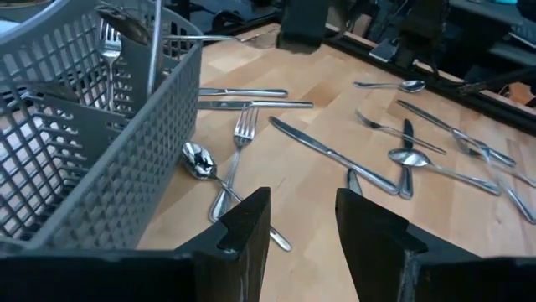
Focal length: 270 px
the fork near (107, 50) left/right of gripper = left
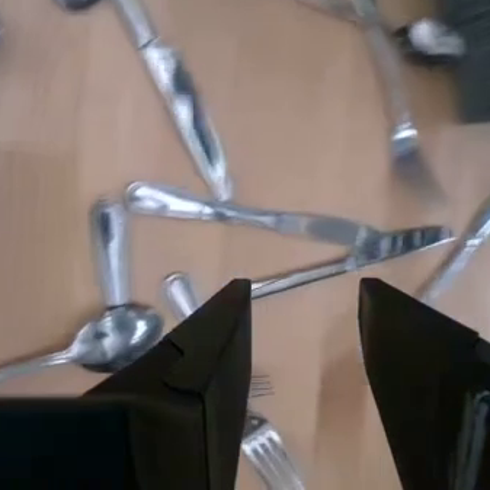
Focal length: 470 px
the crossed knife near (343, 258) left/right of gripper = right
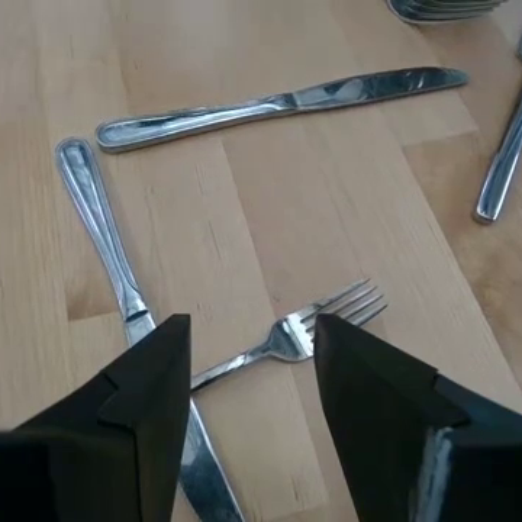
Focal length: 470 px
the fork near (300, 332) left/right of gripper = right
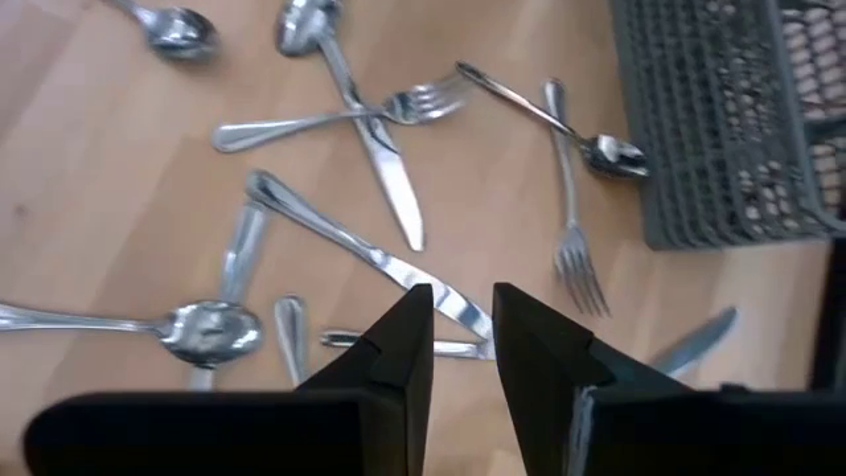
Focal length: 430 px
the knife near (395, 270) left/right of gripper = left
